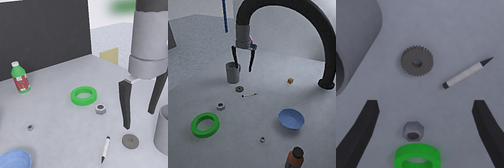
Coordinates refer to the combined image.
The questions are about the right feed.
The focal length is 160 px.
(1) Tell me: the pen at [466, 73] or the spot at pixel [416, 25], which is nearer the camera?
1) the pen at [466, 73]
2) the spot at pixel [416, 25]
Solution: 2) the spot at pixel [416, 25]
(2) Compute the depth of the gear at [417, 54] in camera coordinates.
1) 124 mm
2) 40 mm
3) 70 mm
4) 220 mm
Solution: 4) 220 mm
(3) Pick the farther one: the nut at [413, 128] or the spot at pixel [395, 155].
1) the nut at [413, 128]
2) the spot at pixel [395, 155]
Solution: 2) the spot at pixel [395, 155]
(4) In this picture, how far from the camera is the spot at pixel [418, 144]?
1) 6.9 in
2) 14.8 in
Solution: 2) 14.8 in
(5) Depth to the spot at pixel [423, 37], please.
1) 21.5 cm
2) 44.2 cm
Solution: 1) 21.5 cm
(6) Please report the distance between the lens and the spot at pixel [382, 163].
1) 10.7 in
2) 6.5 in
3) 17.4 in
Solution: 3) 17.4 in
